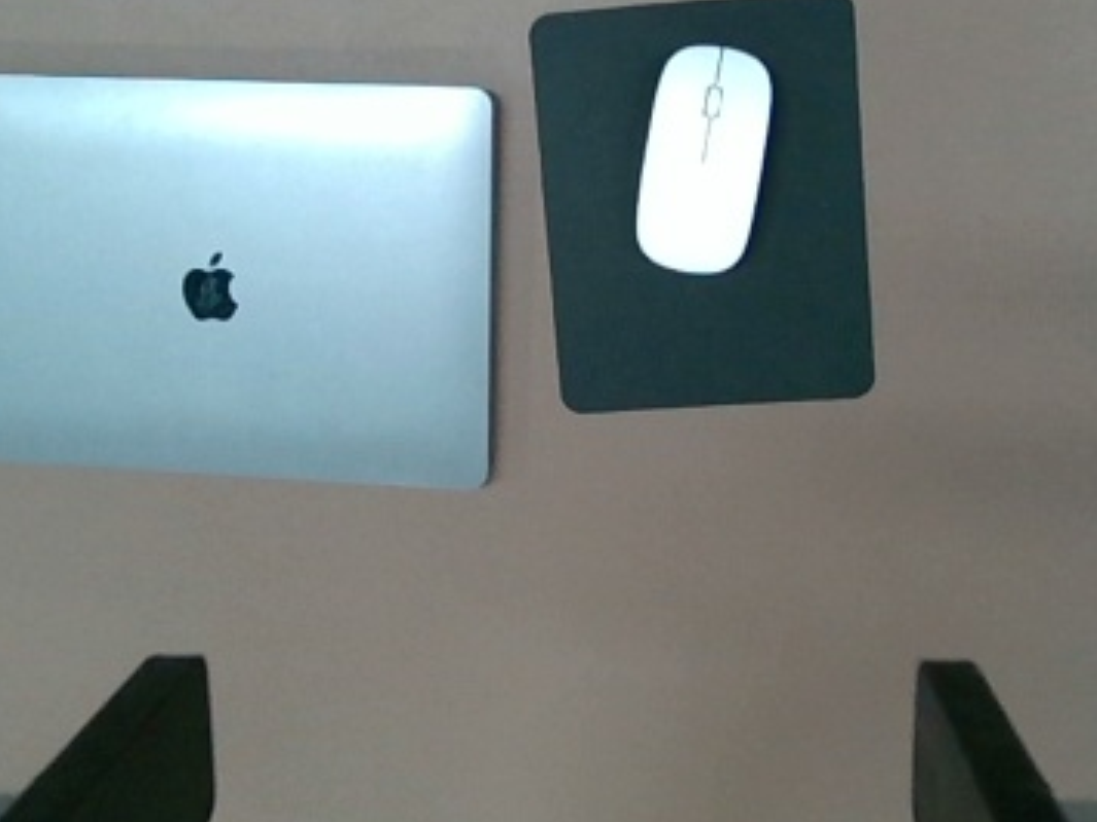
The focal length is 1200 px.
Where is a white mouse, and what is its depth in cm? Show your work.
Pixel: (712, 100)
Endpoints: (685, 273), (721, 47)
Size in pixels = √((721 − 685)² + (273 − 47)²) = 229 px
Physical size ≈ 11.3 cm
Distance = focal length × physical size ÷ size in pixels = 1200 × 11.3 ÷ 229 = 59.2 cm
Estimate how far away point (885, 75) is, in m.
0.600
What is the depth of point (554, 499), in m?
0.643
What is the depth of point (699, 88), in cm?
58.8
